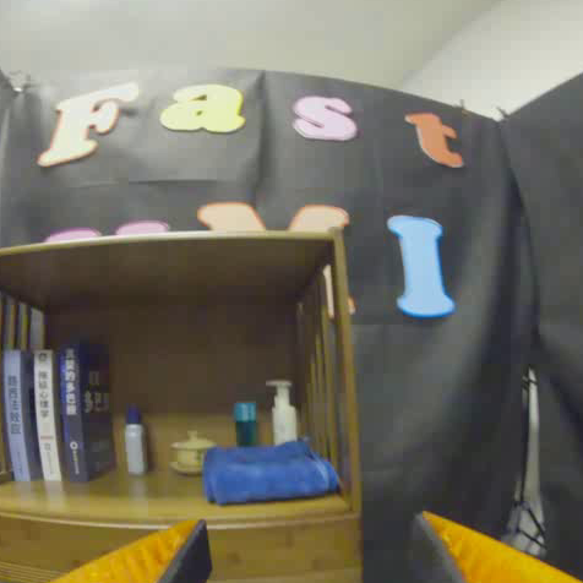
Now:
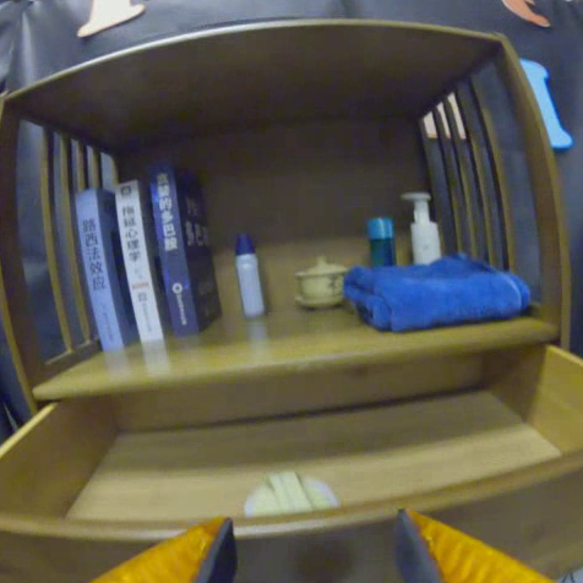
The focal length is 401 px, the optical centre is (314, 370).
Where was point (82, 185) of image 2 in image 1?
[12, 340]
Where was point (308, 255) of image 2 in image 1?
[185, 428]
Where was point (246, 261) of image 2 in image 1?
[133, 430]
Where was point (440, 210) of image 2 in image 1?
[301, 393]
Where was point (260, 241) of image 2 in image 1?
[151, 410]
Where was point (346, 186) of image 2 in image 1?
[225, 365]
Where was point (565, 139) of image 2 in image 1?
[445, 304]
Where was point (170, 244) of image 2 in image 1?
[71, 410]
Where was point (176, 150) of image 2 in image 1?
[94, 316]
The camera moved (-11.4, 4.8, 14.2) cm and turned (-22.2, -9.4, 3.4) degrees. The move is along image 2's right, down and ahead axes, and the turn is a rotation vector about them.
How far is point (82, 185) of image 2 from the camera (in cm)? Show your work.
Same point in image 1: (12, 340)
Lens distortion: too large to triangulate
Estimated depth ≈ 44.1 cm
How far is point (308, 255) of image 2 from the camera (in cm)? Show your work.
Same point in image 1: (185, 428)
Lens distortion: too large to triangulate
Estimated depth ≈ 65.4 cm
